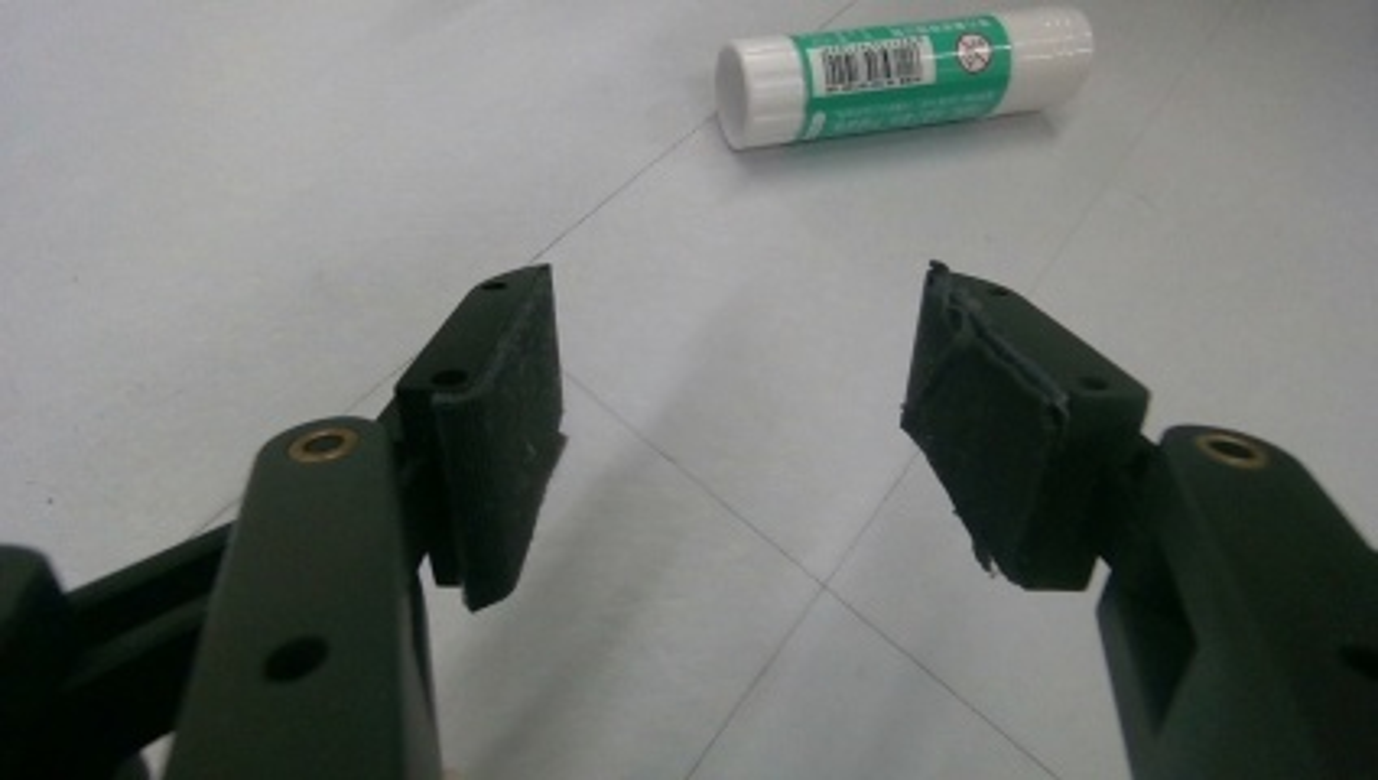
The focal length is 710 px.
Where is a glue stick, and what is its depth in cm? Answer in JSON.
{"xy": [820, 86], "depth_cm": 16.5}
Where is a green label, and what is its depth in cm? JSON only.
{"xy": [898, 73], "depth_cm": 16.9}
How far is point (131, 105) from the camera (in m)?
0.167
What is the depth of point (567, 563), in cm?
13.1
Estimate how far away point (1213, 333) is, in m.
0.172
